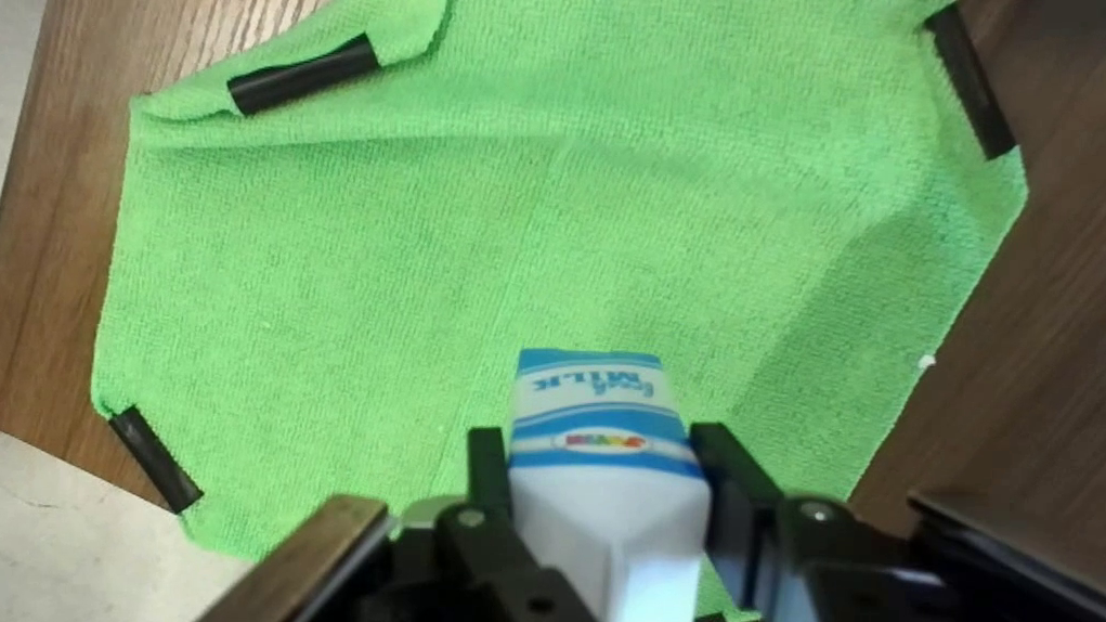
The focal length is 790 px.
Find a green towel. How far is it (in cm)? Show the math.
Pixel: (676, 180)
Edge pixels: (106, 299), (1023, 201)
Span in the image = sqrt((1023 - 106)^2 + (299 - 201)^2) = 922 px
True span: about 31.9 cm
Depth = focal length * true span / span in the image = 790 * 31.9 / 922 = 27.3 cm
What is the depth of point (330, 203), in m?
0.285
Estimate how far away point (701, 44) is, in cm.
24.8
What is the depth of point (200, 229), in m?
0.294
